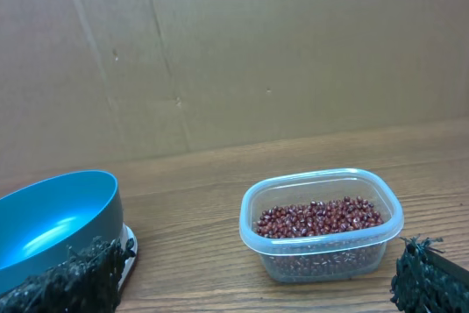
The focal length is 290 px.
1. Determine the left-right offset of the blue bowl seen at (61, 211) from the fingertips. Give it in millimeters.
Lining my fingers up with the blue bowl seen at (61, 211) takes a sideways move of 267 millimetres left.
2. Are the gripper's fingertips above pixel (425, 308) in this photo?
Yes.
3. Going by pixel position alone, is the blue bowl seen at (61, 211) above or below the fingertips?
The blue bowl seen at (61, 211) appears above the fingertips in the photo.
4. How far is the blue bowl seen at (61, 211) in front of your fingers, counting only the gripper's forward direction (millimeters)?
Moving straight along its axis, the tool tip reaches the level of the blue bowl seen at (61, 211) after 232 millimetres.
